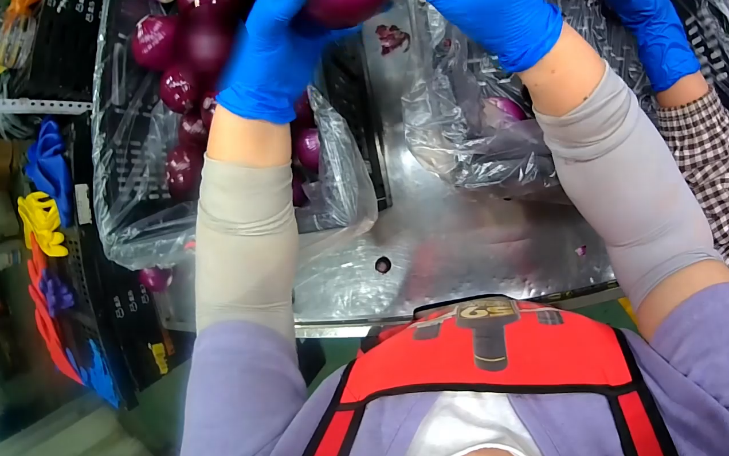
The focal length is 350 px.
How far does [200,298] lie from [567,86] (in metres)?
0.34

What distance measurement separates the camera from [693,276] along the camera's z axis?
6.85 inches

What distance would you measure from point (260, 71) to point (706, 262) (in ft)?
1.19

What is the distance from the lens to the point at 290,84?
252 millimetres

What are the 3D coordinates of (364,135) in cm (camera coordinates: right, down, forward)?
(-0.1, -12.8, 48.2)

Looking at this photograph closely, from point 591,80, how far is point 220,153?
0.28 m

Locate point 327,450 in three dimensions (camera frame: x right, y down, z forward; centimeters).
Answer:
(-2.8, 14.8, 20.0)

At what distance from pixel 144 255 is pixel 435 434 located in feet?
1.29

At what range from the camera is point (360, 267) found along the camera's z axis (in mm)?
560

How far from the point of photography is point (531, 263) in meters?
0.51

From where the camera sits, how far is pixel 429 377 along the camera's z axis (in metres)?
0.23

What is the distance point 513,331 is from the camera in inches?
10.10

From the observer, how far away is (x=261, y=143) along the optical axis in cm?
26.3

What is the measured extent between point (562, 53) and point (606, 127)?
6.1 centimetres

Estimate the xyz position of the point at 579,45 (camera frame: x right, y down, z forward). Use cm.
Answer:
(14.2, -11.9, 17.9)

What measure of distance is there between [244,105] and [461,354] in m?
0.24

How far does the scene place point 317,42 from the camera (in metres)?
0.25

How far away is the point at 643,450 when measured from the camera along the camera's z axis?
0.416 ft
